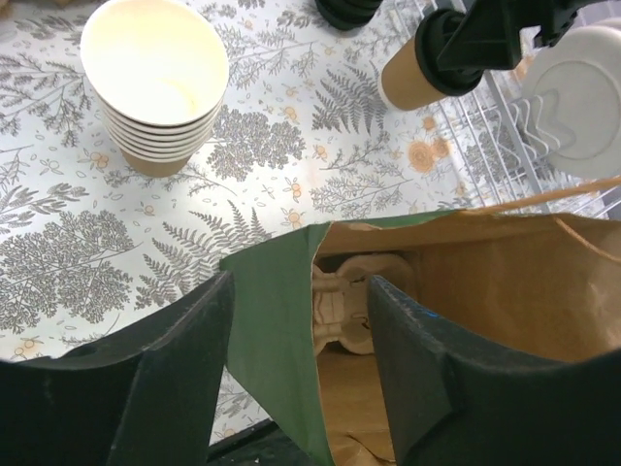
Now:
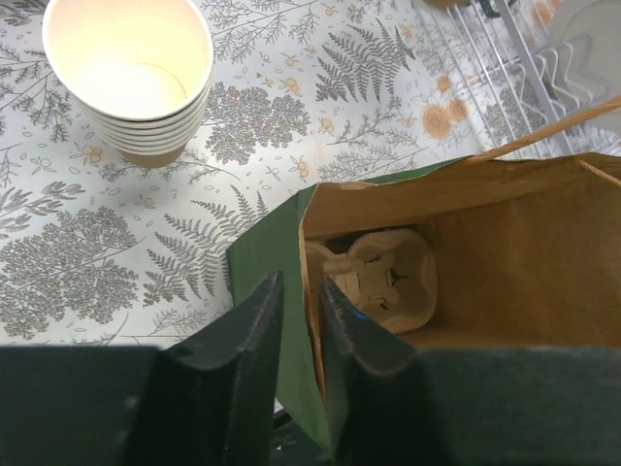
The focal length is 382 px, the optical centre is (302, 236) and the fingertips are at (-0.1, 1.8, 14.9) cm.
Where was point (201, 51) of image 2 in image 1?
[217, 72]
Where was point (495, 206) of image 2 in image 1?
[477, 244]
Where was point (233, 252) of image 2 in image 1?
[228, 264]
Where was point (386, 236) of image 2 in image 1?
[373, 259]
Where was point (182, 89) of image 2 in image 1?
[193, 106]
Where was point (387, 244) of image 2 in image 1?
[373, 267]
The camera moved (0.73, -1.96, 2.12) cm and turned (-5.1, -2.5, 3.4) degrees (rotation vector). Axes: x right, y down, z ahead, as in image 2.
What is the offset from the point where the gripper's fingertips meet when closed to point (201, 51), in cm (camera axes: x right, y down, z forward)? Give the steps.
Match in image 1: (217, 72)
Lens distortion: small
Corrected for the turn = (217, 72) rotated by (5.1, 2.5, -3.4) degrees = (220, 37)
Shift in x = 220 - 201 = 19 px
Pixels from centre = 220 - 302 = -82 px
Depth = (focal length × move right - pixels from centre × move ahead) / shift = (382 × 0.73 - (-82) × 2.12) / 19 = (278.86 - (-173.84)) / 19 = 452.7 / 19 = 23.8 cm
Right of the camera = (x - centre x) × depth / focal length = (201 - 302) × 23.8 / 382 = -6.3 cm
Down from the camera = (y - centre y) × depth / focal length = (51 - 236) × 23.8 / 382 = -11.5 cm
From the fingertips = (right, down, depth) - fingertips = (-6.3, -11.5, 23.8) - (-0.1, 1.8, 14.9) = (-6.2, -13.3, 8.9) cm
Would closing now pinch that exact spot? no
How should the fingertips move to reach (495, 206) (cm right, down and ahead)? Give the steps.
Match in image 1: (477, 244)
Lens distortion: small
Corrected for the turn = (477, 244) rotated by (5.1, 2.5, -3.4) degrees = (497, 199)
Shift in y = 199 - 206 = -7 px, too small to triangulate
Depth ≈ 31.1 cm
Right of the camera = (x - centre x) × depth / focal length = (495 - 302) × 31.1 / 382 = 15.7 cm
Down from the camera = (y - centre y) × depth / focal length = (206 - 236) × 31.1 / 382 = -2.4 cm
From the fingertips = (right, down, depth) - fingertips = (15.7, -2.4, 31.1) - (-0.1, 1.8, 14.9) = (15.8, -4.2, 16.2) cm
Would closing now pinch that exact spot? no
